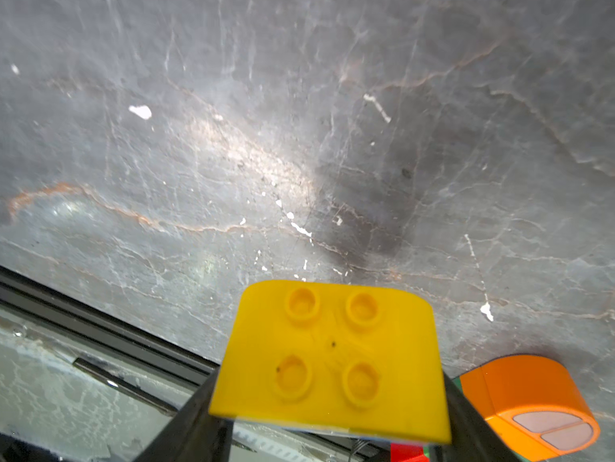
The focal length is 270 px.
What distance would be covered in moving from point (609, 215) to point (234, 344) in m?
0.171

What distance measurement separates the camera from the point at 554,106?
0.099 metres

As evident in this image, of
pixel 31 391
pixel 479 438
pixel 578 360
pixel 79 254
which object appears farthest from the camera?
pixel 31 391

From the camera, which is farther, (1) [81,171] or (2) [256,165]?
(1) [81,171]

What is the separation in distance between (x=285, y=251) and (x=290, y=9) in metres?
0.113

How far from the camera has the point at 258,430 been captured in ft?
1.008

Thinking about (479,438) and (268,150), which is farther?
(268,150)

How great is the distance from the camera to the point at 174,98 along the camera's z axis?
133 millimetres

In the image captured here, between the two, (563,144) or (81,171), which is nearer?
(563,144)

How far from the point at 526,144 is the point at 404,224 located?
0.203ft

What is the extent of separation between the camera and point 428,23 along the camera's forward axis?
0.315 ft

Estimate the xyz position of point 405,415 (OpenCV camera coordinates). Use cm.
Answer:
(2.3, 4.0, 6.1)

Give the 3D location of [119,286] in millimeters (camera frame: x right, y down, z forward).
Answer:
(-147, 41, 225)

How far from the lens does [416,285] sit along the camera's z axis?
0.162 meters

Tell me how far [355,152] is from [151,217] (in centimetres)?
13.4

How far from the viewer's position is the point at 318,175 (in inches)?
5.42

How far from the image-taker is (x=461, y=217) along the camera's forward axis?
0.133 metres

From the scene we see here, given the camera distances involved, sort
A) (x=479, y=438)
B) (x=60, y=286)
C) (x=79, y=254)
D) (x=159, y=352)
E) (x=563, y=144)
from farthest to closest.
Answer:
(x=159, y=352), (x=60, y=286), (x=79, y=254), (x=563, y=144), (x=479, y=438)

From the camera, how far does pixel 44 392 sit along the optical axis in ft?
1.231

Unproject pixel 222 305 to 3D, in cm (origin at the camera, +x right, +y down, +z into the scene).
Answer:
(-6.4, 5.3, 21.1)

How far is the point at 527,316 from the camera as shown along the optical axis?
0.156 meters

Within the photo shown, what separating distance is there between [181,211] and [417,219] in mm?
138

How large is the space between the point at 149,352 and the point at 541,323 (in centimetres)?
31.8
